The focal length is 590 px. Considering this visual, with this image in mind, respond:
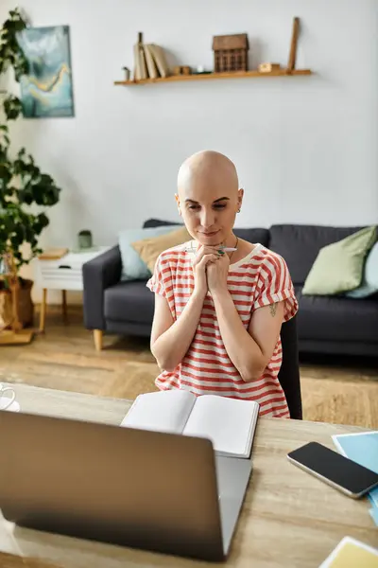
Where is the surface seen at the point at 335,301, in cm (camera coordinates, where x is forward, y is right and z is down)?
(322, 80, 10)

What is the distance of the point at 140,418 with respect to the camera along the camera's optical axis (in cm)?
112

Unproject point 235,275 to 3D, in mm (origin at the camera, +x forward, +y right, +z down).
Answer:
(1387, 110, -21)

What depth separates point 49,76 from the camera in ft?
13.5

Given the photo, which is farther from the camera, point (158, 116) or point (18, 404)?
point (158, 116)

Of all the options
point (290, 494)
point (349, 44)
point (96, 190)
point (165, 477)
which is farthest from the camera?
point (96, 190)

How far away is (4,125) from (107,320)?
1577 millimetres

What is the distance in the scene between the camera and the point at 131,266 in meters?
3.68

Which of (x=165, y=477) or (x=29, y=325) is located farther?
(x=29, y=325)

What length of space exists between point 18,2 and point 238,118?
1745 mm

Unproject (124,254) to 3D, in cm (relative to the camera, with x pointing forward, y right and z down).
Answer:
(373, -41, -19)

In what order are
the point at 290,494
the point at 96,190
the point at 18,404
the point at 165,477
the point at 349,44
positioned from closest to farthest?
1. the point at 165,477
2. the point at 290,494
3. the point at 18,404
4. the point at 349,44
5. the point at 96,190

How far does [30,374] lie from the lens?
3311 mm

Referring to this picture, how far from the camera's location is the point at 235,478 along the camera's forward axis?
3.25ft

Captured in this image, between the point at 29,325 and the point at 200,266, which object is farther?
the point at 29,325

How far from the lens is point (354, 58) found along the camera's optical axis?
11.8 feet

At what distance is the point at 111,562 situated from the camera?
0.83m

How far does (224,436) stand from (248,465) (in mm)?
81

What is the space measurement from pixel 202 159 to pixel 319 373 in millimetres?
2233

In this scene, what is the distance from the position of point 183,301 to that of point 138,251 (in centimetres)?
227

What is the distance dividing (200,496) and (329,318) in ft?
8.21

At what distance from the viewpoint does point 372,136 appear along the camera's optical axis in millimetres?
3678

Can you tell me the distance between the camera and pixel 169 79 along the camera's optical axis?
3793 millimetres
